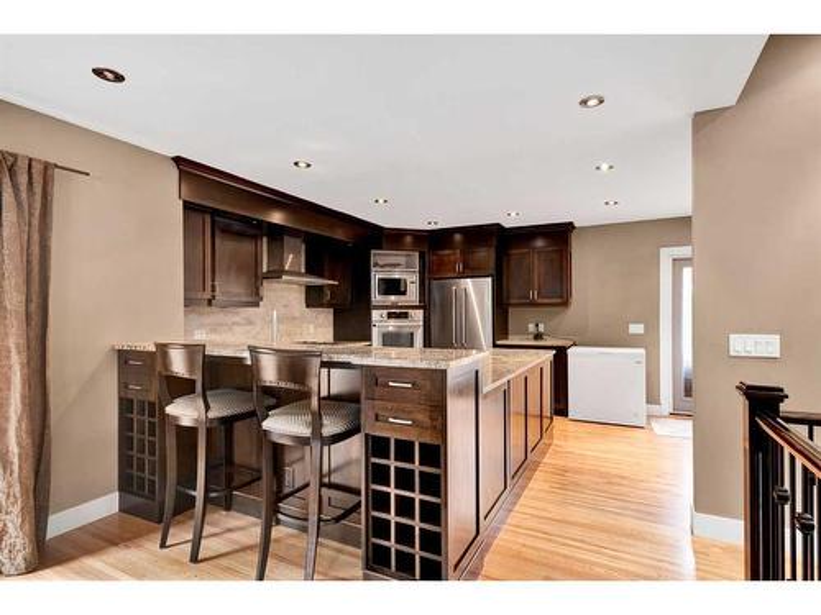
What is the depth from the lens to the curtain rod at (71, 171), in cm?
238.5
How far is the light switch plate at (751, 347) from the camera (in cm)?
217.4
